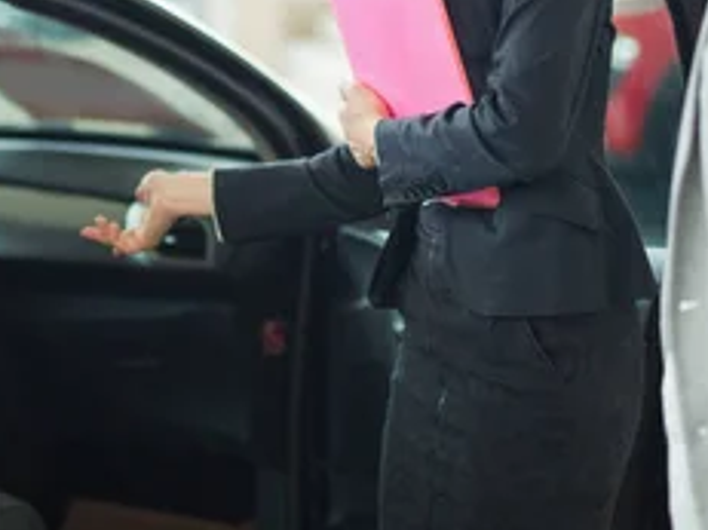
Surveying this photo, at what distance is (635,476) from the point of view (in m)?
2.59

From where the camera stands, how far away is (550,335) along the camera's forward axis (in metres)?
2.18

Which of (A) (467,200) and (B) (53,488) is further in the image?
(B) (53,488)

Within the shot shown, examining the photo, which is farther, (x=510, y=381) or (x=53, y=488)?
(x=53, y=488)

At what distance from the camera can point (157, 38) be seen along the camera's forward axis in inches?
101

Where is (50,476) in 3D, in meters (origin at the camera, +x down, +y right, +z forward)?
(0.31, -0.45, 3.20)

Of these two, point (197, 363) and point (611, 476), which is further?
point (197, 363)

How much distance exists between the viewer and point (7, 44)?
18.5 ft

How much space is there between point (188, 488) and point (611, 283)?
107 centimetres

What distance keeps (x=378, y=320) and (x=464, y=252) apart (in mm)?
550

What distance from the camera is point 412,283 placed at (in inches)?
90.3

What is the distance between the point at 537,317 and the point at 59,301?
1.08 meters

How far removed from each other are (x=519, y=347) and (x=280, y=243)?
2.21ft

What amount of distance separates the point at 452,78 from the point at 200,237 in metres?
0.80

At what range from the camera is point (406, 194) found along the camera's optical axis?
2.17 m

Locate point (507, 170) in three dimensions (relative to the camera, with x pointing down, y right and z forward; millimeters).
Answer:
(-93, 151, 2095)

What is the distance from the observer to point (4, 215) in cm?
316

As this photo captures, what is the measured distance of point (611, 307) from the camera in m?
2.21

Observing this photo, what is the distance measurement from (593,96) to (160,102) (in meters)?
3.11

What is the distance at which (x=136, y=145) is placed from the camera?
11.0 ft

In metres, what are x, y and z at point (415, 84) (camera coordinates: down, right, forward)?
(-0.19, 0.06, 2.22)
